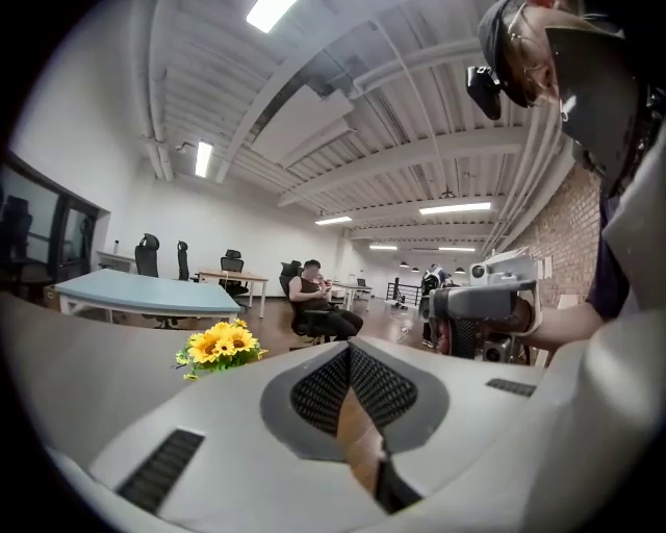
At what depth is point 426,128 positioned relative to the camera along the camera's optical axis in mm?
1464

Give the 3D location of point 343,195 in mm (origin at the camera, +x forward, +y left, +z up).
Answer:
(3614, 70, 1555)

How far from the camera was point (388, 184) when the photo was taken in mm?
2891

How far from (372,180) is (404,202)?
42.62 inches

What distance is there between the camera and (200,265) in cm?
269.3

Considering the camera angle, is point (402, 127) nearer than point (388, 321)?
Yes

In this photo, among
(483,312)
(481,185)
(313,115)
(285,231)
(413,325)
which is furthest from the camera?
(285,231)

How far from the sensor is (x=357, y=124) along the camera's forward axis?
63.84 inches

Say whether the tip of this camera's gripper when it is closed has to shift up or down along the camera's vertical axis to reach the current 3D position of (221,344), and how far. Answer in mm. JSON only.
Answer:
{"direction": "down", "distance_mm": 112}

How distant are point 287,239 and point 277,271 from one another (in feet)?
3.115

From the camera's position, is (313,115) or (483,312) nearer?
(483,312)

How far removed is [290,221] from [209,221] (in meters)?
2.159

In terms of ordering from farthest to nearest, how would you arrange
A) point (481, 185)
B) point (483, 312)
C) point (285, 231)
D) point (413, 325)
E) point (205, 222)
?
point (285, 231), point (413, 325), point (205, 222), point (481, 185), point (483, 312)

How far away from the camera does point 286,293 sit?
1.627 metres

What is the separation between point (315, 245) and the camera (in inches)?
202.98

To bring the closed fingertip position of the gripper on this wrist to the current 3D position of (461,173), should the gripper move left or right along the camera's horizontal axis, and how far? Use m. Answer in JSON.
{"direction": "right", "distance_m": 1.870}

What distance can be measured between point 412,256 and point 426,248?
0.578 meters

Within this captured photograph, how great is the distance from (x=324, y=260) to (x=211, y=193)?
12.691 ft

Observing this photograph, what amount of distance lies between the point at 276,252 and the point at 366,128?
3.635 meters

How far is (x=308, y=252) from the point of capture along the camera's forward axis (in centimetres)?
497.1

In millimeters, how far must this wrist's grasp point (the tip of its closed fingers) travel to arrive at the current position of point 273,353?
2018

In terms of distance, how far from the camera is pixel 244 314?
8.289 ft

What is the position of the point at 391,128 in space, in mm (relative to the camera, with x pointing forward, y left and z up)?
(1597, -565, 1657)

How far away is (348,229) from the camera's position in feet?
19.055

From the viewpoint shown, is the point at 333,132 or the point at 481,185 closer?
the point at 333,132

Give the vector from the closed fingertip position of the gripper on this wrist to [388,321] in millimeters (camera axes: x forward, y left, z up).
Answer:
(3753, -1083, -1554)

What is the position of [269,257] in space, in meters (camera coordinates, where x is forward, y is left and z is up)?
(3.979, 2.103, 0.056)
